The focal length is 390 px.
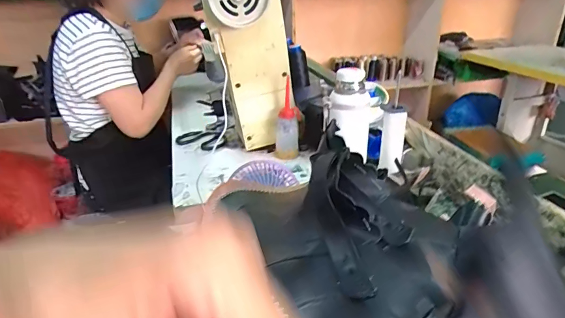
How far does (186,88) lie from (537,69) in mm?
1753

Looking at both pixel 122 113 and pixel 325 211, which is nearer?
pixel 325 211

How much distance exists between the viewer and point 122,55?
0.875 metres

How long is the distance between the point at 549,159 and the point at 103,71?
84.70 inches

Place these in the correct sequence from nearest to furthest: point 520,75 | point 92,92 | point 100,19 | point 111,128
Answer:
point 100,19 < point 92,92 < point 111,128 < point 520,75

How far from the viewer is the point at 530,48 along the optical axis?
192.8 centimetres

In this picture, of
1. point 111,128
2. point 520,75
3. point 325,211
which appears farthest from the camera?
point 520,75

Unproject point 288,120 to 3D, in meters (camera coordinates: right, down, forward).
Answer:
(0.012, -0.080, 0.820)

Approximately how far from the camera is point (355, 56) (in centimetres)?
224.6

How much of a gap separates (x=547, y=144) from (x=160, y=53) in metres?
2.001

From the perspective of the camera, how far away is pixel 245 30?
0.723 metres

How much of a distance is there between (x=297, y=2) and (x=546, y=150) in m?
1.536

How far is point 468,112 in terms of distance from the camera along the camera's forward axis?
7.275ft

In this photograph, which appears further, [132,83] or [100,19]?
[132,83]

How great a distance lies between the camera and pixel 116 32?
0.833m

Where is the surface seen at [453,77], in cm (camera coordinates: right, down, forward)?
(94.0, -44.6, 213.8)

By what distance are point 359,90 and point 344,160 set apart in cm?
40.1

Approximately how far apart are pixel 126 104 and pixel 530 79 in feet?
6.512

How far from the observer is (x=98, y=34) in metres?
0.788

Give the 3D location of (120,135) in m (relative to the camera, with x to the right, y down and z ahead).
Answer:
(-0.419, -0.062, 1.007)

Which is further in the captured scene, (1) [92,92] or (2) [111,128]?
(2) [111,128]

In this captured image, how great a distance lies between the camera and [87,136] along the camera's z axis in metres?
1.016

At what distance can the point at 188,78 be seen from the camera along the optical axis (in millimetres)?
1213
